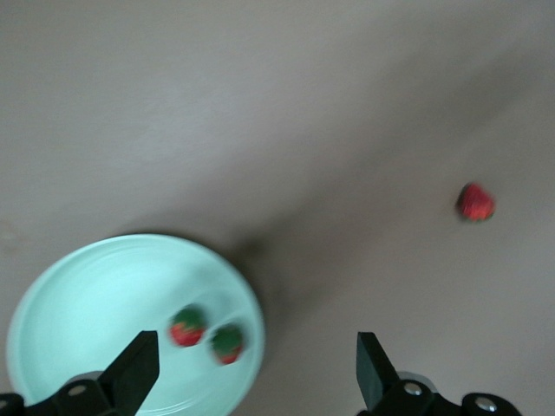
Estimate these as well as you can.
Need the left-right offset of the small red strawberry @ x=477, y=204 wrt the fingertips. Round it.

Right: 21 cm

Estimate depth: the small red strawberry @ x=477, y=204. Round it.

Around 33 cm

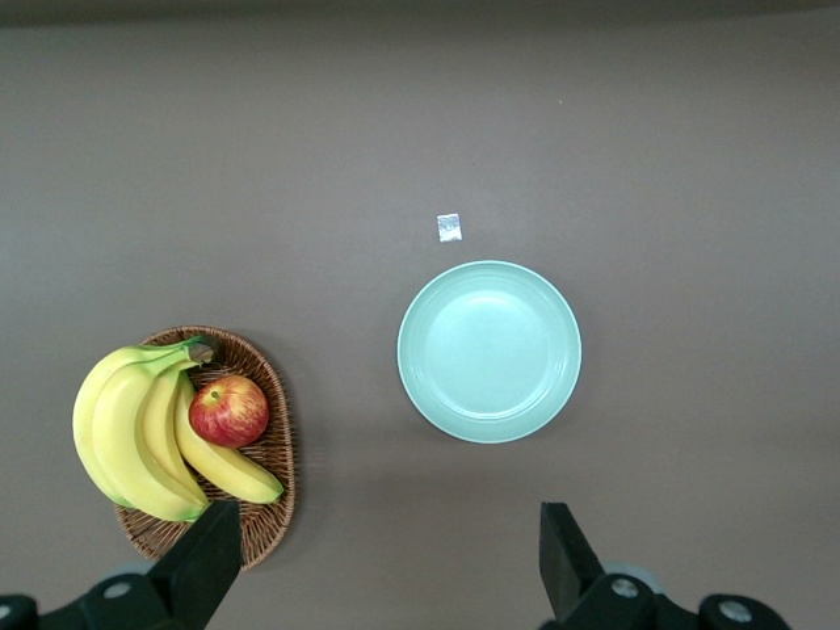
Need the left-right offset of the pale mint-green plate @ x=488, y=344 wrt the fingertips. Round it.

Right: 8 cm

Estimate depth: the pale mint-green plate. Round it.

Around 57 cm

